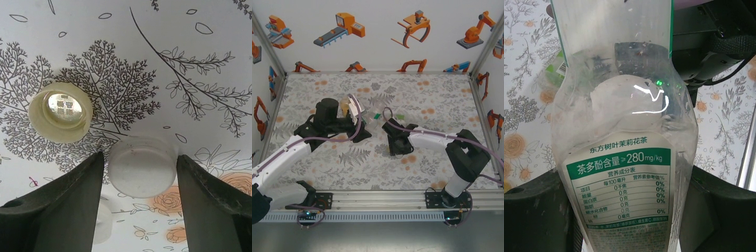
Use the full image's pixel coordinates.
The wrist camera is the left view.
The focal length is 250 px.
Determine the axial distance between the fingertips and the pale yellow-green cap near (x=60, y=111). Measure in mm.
9mm
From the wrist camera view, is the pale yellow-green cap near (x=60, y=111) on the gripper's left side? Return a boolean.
true
